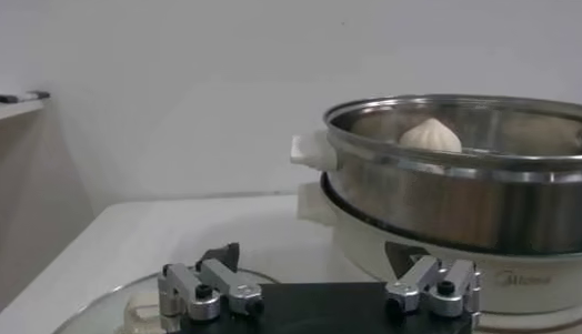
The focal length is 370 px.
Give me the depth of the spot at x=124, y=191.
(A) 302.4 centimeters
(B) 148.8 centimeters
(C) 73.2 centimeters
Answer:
(C) 73.2 centimeters
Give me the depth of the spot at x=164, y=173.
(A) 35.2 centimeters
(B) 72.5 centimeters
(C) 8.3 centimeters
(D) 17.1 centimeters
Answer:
(B) 72.5 centimeters
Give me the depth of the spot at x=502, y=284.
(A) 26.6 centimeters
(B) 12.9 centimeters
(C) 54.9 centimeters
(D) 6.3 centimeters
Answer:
(A) 26.6 centimeters
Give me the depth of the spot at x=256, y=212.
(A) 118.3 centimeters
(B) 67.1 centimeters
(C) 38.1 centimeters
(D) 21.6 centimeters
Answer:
(B) 67.1 centimeters
